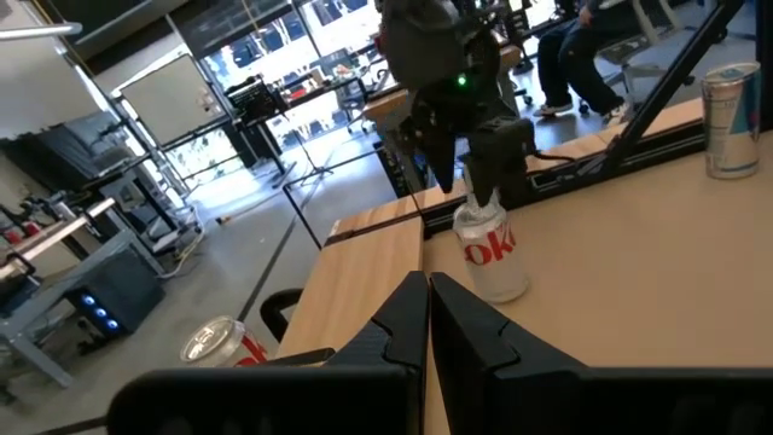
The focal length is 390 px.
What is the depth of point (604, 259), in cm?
48.5
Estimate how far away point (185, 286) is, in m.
2.932
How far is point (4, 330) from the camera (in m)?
2.124
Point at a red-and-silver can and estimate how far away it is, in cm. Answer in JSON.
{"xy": [221, 346], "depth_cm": 35.2}
